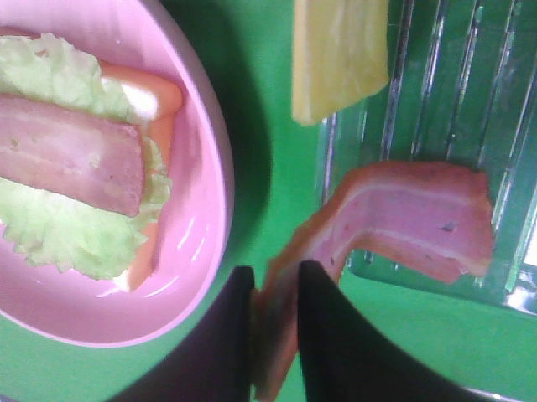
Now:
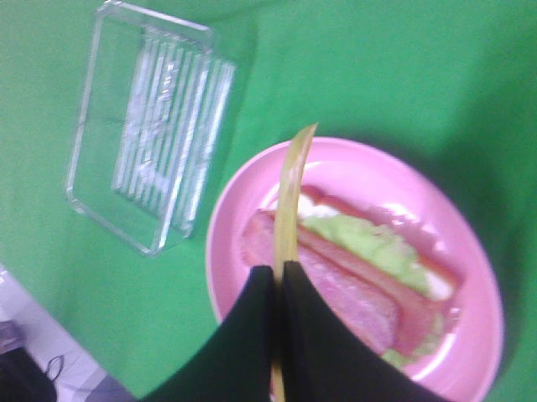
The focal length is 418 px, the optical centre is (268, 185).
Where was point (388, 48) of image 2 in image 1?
out of view
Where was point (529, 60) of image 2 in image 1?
out of view
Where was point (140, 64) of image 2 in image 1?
out of view
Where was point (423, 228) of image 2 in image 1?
[115, 23]
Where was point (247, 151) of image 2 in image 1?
out of view
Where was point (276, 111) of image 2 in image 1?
out of view
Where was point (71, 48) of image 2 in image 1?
out of view
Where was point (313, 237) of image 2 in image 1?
out of view
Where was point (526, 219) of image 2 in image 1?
out of view
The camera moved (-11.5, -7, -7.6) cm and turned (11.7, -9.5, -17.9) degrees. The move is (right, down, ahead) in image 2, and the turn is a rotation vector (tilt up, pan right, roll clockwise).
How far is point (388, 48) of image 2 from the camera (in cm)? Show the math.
Same point in image 1: out of view, so can't triangulate
Estimated depth ≈ 28.4 cm
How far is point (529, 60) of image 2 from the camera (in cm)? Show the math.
Same point in image 1: out of view, so can't triangulate
Estimated depth ≈ 24.3 cm
